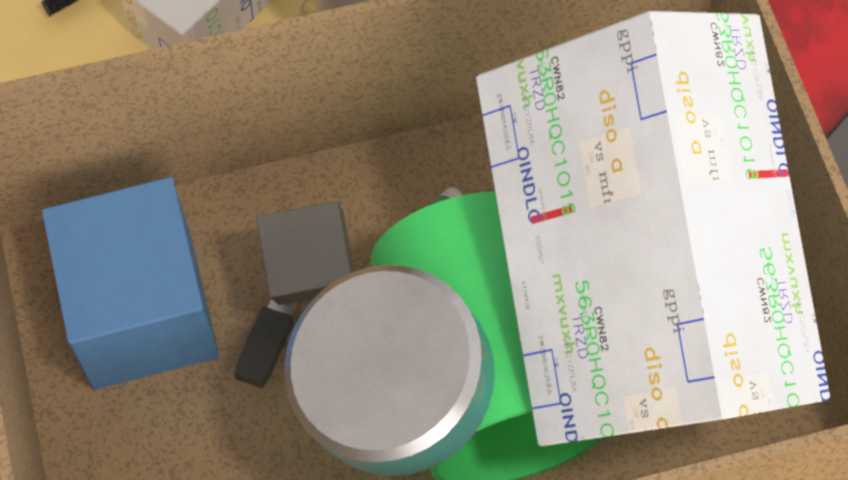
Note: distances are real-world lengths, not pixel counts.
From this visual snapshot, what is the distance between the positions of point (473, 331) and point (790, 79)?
7.76 inches

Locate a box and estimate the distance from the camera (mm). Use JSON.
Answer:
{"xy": [651, 228], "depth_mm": 744}

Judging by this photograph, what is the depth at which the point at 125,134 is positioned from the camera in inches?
36.30

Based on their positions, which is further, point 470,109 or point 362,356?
point 470,109

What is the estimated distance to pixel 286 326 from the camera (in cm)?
92.9

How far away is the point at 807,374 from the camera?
0.759m

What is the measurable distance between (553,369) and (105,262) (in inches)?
9.03

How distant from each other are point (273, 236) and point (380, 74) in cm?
10.6

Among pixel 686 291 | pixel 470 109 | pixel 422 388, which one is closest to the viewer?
pixel 686 291

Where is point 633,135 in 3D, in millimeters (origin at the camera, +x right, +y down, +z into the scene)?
(82, -41, 748)

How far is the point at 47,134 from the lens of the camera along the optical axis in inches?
35.60

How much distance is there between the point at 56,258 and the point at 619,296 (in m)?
0.283

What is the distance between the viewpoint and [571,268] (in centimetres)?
77.8

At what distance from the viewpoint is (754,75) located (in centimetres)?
77.2

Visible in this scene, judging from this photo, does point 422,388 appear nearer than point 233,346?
Yes

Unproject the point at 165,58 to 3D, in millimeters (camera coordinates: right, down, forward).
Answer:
(-118, -83, 875)

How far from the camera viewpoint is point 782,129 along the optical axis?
2.929 feet

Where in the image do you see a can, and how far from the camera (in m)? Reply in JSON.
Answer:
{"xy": [389, 370], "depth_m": 0.791}

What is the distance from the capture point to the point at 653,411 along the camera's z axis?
74.9 centimetres
